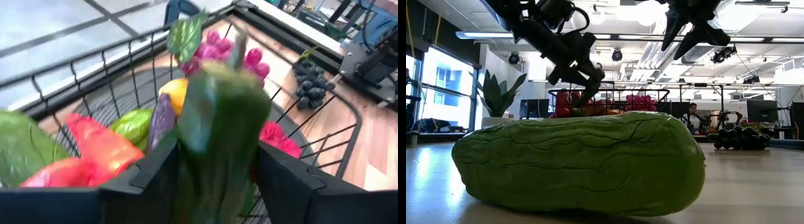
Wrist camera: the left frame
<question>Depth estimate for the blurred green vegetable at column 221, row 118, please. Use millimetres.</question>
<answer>82 mm</answer>
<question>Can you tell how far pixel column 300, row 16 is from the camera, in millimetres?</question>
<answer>2364 mm</answer>
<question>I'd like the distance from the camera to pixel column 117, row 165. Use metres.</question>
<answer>0.128 m</answer>
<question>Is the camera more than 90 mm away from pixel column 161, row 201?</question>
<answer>no</answer>
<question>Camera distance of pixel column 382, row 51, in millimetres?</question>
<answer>408 mm</answer>
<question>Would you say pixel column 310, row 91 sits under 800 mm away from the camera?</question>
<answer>yes</answer>
